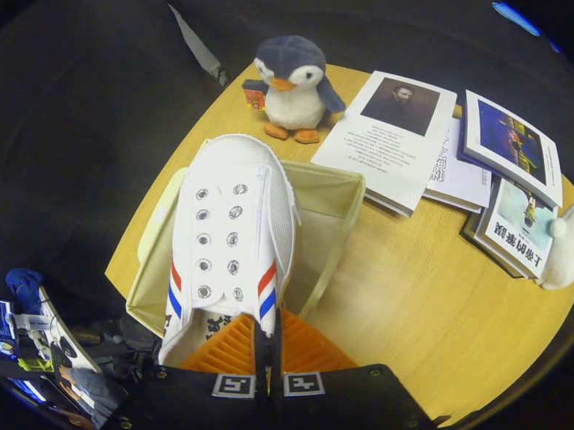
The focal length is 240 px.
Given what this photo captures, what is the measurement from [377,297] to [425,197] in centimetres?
20.1

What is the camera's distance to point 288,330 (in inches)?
4.34

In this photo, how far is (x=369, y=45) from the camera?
0.417 m

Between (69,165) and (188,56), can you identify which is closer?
(69,165)

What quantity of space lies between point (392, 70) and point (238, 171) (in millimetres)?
578

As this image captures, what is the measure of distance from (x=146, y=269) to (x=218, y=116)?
451 mm

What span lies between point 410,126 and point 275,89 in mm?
220

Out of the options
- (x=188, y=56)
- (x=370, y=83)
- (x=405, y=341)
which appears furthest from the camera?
(x=188, y=56)

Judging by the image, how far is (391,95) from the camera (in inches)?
13.51

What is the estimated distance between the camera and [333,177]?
0.227 metres

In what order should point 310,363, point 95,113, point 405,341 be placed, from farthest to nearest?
point 95,113 > point 405,341 > point 310,363

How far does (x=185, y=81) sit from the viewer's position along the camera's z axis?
727mm

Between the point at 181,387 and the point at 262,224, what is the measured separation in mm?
97

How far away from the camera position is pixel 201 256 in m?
0.128

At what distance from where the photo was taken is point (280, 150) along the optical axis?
45.2cm

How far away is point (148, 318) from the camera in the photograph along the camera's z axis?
0.794 ft

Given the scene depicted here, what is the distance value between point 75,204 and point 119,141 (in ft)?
1.002

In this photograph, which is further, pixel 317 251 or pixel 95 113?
pixel 95 113

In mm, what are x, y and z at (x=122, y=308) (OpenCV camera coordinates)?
(-876, 582, 985)

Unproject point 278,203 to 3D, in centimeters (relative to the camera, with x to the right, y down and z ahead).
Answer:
(-0.5, -0.8, 13.4)

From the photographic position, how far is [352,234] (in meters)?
0.368

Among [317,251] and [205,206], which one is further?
[317,251]

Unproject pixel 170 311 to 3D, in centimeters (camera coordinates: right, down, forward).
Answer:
(-6.7, 6.5, 11.8)
